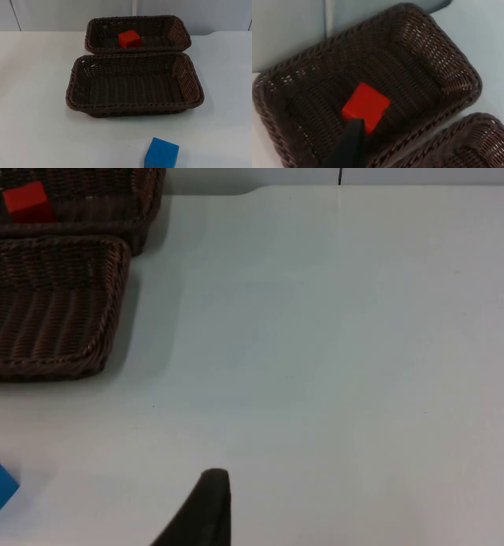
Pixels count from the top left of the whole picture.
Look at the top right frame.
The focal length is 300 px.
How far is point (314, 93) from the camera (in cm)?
46.0
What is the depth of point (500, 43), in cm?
55.2
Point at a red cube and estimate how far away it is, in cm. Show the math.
Position in the image: (366, 107)
Edges: (350, 97), (381, 118)
Apparent size = sqrt((381 - 350)**2 + (118 - 97)**2) = 37 px
Physical size ~ 5.0 cm
Depth = focal length * physical size / apparent size = 300 * 5.0 / 37 = 40.5 cm
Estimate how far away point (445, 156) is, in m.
0.43
